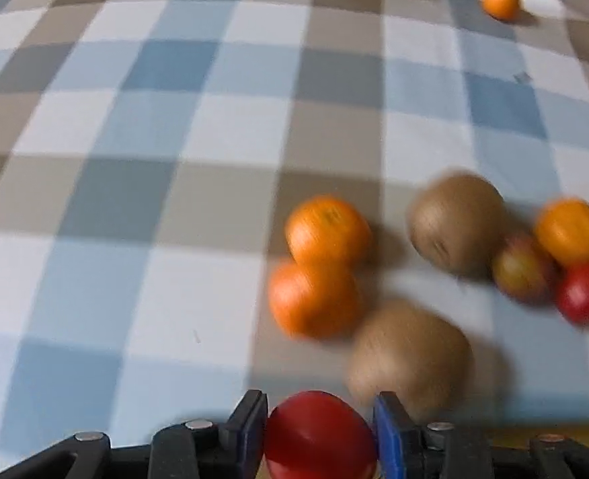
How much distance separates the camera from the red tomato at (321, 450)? 13.2 cm
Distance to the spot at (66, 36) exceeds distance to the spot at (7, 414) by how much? 16.8 cm
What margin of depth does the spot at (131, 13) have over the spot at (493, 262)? 15.2 cm
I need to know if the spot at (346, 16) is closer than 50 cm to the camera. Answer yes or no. yes
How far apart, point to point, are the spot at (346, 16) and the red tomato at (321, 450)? 38.0 cm
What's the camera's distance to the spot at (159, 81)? 35.6 cm
